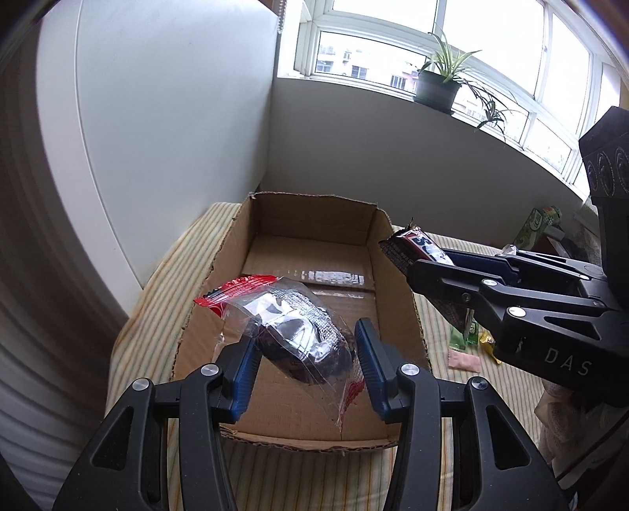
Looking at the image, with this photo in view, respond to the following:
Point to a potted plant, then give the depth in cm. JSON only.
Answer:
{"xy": [440, 83], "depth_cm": 48.9}

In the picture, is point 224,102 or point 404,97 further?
point 404,97

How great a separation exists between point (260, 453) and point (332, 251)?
0.242m

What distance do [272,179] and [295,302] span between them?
74.0 cm

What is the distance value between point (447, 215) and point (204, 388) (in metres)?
0.938

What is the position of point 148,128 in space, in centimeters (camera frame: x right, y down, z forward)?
(-16.1, -13.2, 17.4)

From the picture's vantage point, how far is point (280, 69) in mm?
553

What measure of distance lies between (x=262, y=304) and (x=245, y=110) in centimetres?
48.9

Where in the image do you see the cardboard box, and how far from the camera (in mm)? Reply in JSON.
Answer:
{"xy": [315, 228], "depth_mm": 312}

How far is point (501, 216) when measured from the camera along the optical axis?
0.755 meters

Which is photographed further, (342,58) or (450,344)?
(342,58)

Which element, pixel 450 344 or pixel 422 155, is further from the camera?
pixel 422 155

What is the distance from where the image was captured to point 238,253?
254 mm

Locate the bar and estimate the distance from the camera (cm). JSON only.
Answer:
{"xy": [417, 248], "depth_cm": 12.5}

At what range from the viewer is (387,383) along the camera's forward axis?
0.071 meters

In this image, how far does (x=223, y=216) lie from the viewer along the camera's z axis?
34.7 cm

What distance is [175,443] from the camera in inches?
5.04

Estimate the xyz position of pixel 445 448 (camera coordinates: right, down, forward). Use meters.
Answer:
(0.122, 0.170, 0.144)

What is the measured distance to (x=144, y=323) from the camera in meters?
0.196

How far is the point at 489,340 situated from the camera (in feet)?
0.738
